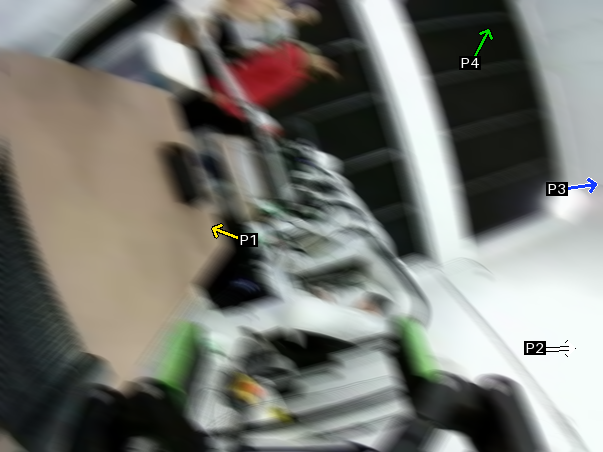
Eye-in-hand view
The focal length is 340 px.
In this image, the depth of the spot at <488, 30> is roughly four hundred thirteen centimetres.
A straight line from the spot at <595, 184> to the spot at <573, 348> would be two hundred ninety-seven centimetres long.
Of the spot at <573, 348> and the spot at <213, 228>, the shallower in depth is the spot at <213, 228>.
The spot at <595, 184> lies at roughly three hundred eighty-five centimetres from the camera.
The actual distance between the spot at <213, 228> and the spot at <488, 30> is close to five hundred forty-one centimetres.
